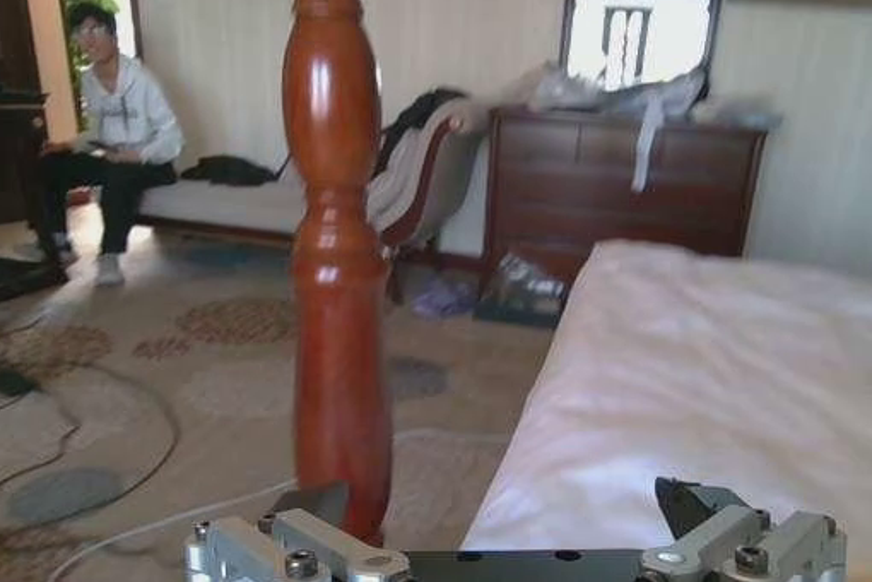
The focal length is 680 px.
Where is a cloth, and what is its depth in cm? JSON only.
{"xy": [132, 115], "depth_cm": 324.1}
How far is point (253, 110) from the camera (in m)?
3.812
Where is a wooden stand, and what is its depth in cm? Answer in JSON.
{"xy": [330, 84], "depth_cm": 52.9}
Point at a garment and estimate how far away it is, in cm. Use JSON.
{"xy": [67, 170], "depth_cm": 332.1}
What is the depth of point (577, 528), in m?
0.590
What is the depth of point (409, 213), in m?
2.987
